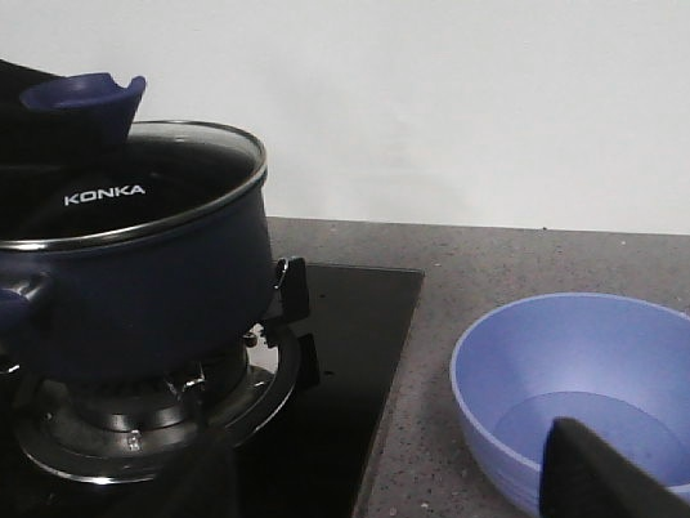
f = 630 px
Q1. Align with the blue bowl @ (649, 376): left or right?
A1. I'd say right.

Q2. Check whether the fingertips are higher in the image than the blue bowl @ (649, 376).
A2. No.

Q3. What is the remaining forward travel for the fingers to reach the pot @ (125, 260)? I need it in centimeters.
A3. 18.1 centimeters from the fingertips.

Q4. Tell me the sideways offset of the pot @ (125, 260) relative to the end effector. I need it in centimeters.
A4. Roughly 12.2 centimeters left for the pot @ (125, 260).

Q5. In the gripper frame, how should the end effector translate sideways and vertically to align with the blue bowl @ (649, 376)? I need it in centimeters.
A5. Go 15.0 centimeters right and 10.2 centimeters down.

